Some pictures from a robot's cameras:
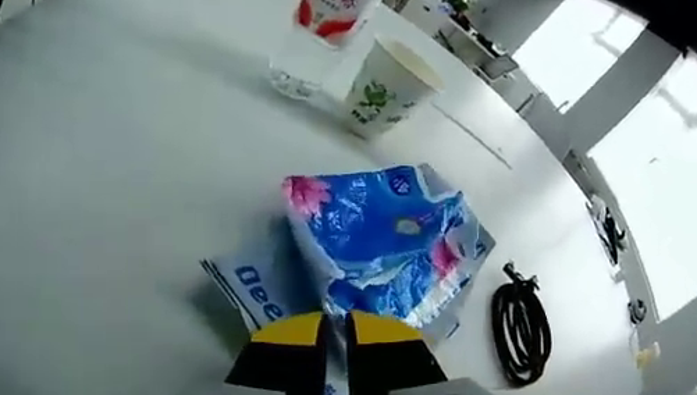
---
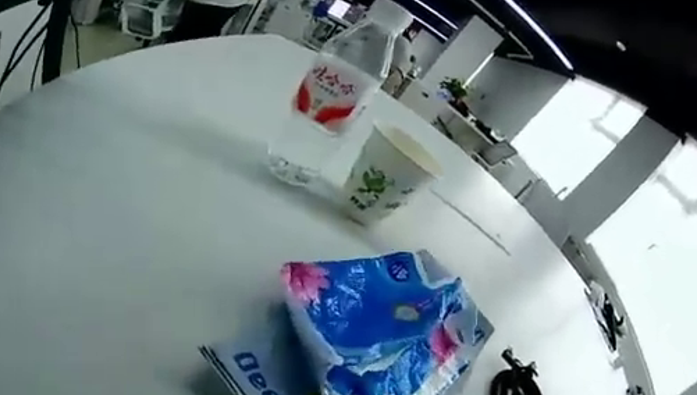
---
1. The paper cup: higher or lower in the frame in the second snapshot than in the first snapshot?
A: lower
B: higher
A
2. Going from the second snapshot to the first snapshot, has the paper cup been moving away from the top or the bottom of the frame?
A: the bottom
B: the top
A
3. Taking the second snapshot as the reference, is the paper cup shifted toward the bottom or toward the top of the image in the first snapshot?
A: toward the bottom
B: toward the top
B
